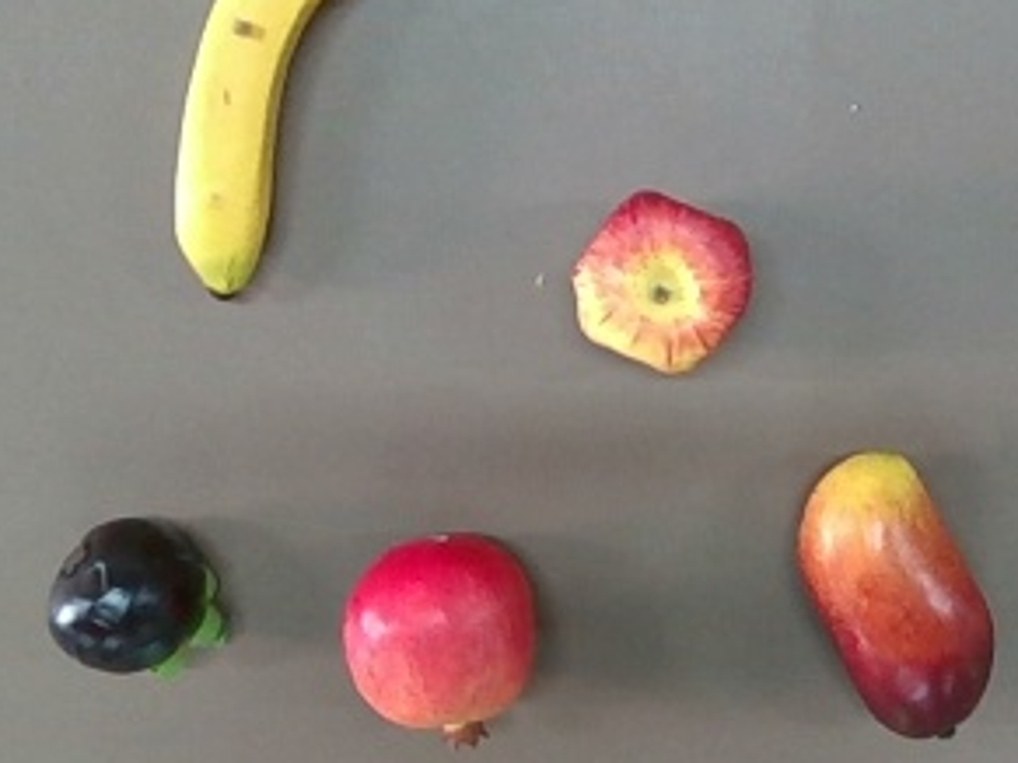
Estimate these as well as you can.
**With x counting up from the image's left edge, would assigning the small dark fruit seen at 134,600's x to the apple by mistake give an x that is too small or too large?**
too small

**Which direction, left or right, should a viewer glance to move from the small dark fruit seen at 134,600 over to the apple in this picture?**
right

**Is the claim 'the yellow banana is not on the right side of the photo' correct?**
yes

**If a divider were set up midway between the yellow banana and the red-yellow mango, which compartment would the yellow banana end up in, from the camera's view: right or left?**
left

**Which vertical line of a 3x3 composition grid lies closer to the red-yellow mango: left or right?**
right

